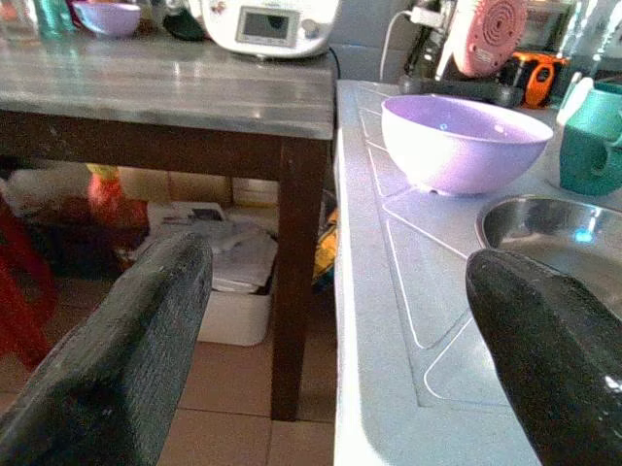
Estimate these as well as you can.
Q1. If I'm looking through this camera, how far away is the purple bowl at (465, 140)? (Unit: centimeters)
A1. 28.4

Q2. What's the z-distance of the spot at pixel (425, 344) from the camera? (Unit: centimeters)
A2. 19.9

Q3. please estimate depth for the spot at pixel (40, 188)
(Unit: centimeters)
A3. 108.9

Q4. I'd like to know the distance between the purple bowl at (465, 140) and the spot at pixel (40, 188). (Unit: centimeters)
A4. 118.9

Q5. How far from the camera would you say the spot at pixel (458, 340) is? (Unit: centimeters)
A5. 20.3

